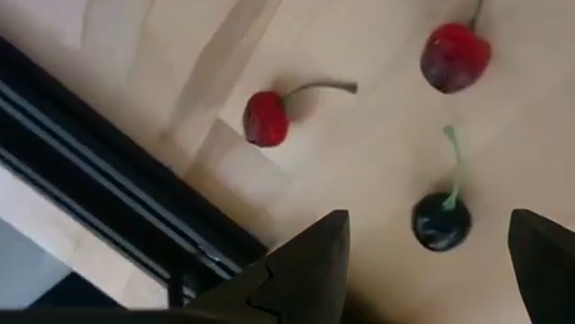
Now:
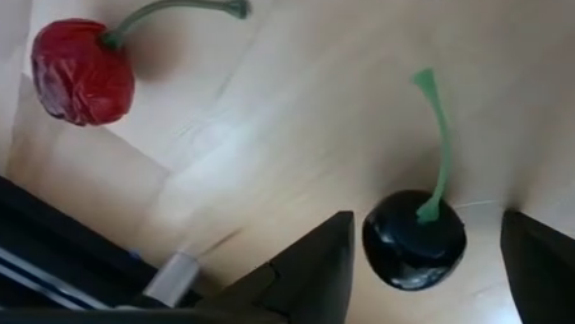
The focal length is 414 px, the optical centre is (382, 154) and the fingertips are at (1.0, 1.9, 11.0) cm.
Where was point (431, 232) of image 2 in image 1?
[449, 216]
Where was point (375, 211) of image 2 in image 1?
[415, 206]
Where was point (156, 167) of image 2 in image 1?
[282, 176]
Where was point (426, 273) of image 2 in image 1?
[448, 239]
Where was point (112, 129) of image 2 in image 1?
[263, 151]
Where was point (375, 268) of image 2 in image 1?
[416, 238]
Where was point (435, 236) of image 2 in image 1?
[452, 218]
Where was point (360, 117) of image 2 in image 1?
[409, 152]
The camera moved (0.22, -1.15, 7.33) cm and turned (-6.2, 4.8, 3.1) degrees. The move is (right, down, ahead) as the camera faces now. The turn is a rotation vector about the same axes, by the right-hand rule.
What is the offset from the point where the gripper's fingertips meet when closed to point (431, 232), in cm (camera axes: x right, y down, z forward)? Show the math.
Match in image 1: (449, 216)
Lens distortion: small
Without the rotation = (449, 216) rotated by (6.2, -4.8, -3.1) degrees = (415, 168)
Disparity in y = 168 − 232 = -64 px
Pixels from centre = 168 − 154 = 14 px
Depth = (focal length × move down − pixels from centre × move ahead) ÷ disparity = (414 × (-1.15) − 14 × 7.33) ÷ (-64) = (-476.1 − 102.62) ÷ (-64) = -578.72 ÷ (-64) = 9.0 cm
Right of the camera = (x − centre x) × depth ÷ focal length = (431 − 382) × 9.0 ÷ 414 = 1.1 cm
Down from the camera = (y − centre y) × depth ÷ focal length = (232 − 154) × 9.0 ÷ 414 = 1.7 cm
Offset = (right, down, depth) − fingertips = (1.1, 1.7, 9.0) − (1.0, 1.9, 11.0) = (0.1, -0.2, -2.0) cm
Between the fingers? yes
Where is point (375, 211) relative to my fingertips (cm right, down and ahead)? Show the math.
Match in image 1: (415, 206)
Lens distortion: small
Without the rotation = (415, 206) rotated by (6.2, -4.8, -3.1) degrees = (382, 160)
Disparity in y = 160 − 211 = -51 px
Pixels from centre = 160 − 154 = 6 px
Depth = (focal length × move down − pixels from centre × move ahead) ÷ disparity = (414 × (-1.15) − 6 × 7.33) ÷ (-51) = (-476.1 − 43.98) ÷ (-51) = -520.08 ÷ (-51) = 10.2 cm
Right of the camera = (x − centre x) × depth ÷ focal length = (375 − 382) × 10.2 ÷ 414 = -0.2 cm
Down from the camera = (y − centre y) × depth ÷ focal length = (211 − 154) × 10.2 ÷ 414 = 1.4 cm
Offset = (right, down, depth) − fingertips = (-0.2, 1.4, 10.2) − (1.0, 1.9, 11.0) = (-1.2, -0.5, -0.8) cm
Between the fingers? yes
